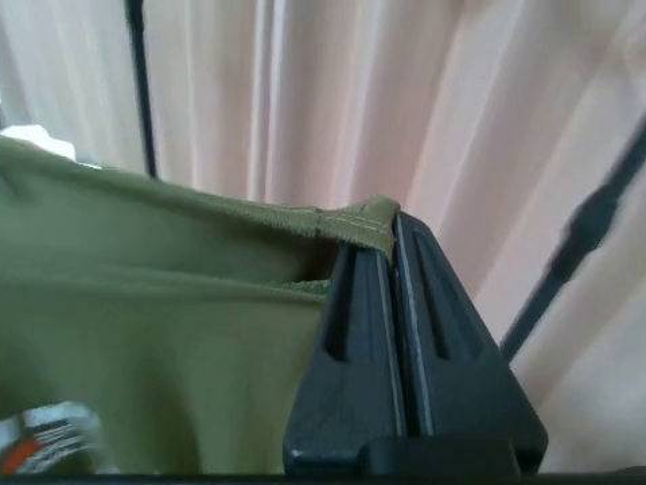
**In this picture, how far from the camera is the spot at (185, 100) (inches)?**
Roughly 38 inches.

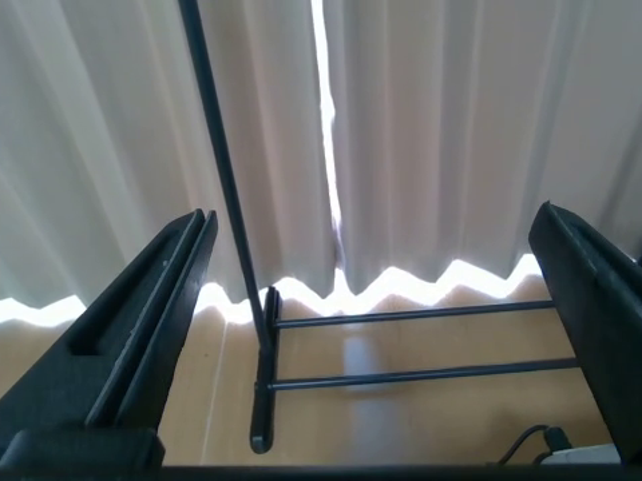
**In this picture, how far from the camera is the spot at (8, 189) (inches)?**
Roughly 37 inches.

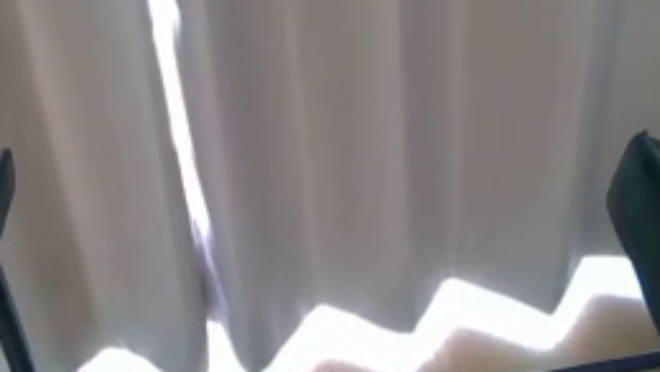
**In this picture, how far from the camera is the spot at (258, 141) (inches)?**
Roughly 33 inches.

